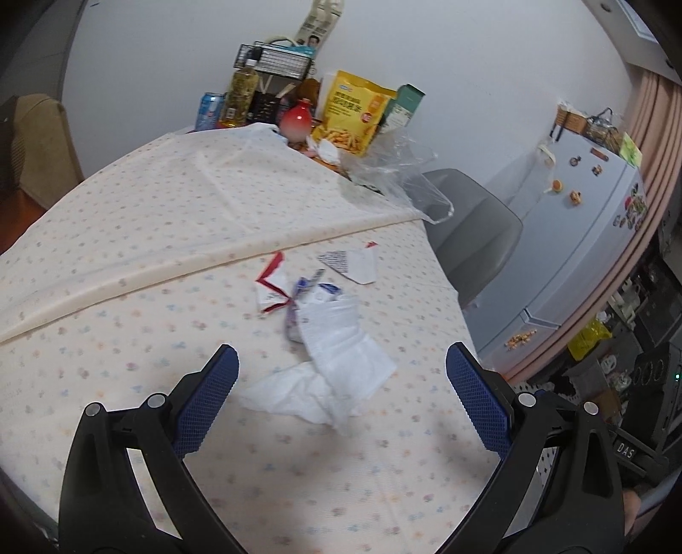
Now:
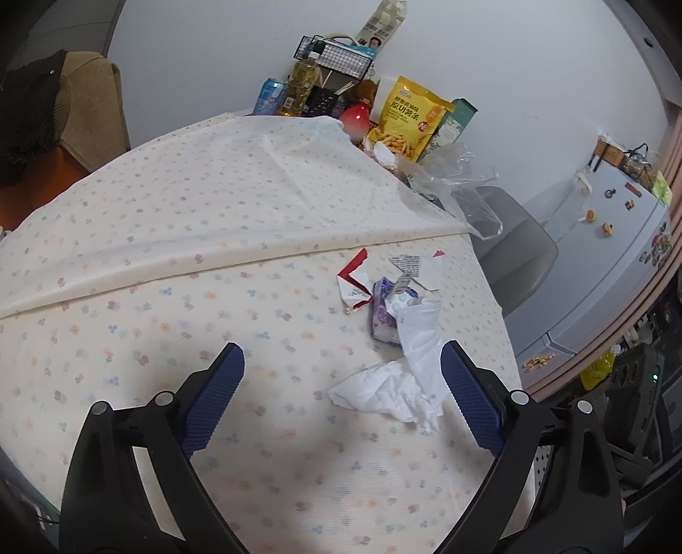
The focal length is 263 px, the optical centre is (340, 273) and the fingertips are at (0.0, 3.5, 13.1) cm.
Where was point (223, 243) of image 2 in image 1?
[142, 265]
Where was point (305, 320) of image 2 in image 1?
[219, 328]
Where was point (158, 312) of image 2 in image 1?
[95, 332]
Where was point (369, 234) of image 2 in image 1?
[290, 236]
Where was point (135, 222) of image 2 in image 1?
[77, 255]
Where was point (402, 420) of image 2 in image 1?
[314, 422]
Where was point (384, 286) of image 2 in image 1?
[301, 286]
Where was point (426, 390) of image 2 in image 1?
[339, 391]
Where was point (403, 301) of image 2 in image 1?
[321, 300]
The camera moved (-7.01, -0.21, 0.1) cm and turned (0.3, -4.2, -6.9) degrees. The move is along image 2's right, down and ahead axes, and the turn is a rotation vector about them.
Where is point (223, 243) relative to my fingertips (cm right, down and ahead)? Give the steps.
Same point in image 1: (142, 265)
Lens distortion: too large to triangulate
Estimated depth ≈ 21.2 cm
Right of the camera ≈ -10.2 cm
Down from the camera ≈ -2.6 cm
From the fingertips = (right, down, depth) − fingertips = (-10.2, -2.6, 21.2) − (0.0, 3.5, 13.1) = (-10.2, -6.1, 8.1) cm
Would closing now pinch that exact spot? no
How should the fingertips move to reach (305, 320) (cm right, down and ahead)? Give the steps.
Same point in image 1: (219, 328)
Lens distortion: too large to triangulate
Estimated depth ≈ 22.7 cm
Right of the camera = (x − centre x) × depth / focal length = (305 − 340) × 22.7 / 263 = -3.0 cm
Down from the camera = (y − centre y) × depth / focal length = (320 − 273) × 22.7 / 263 = 4.1 cm
From the fingertips = (right, down, depth) − fingertips = (-3.0, 4.1, 22.7) − (0.0, 3.5, 13.1) = (-3.0, 0.6, 9.6) cm
Would closing now pinch that exact spot? no
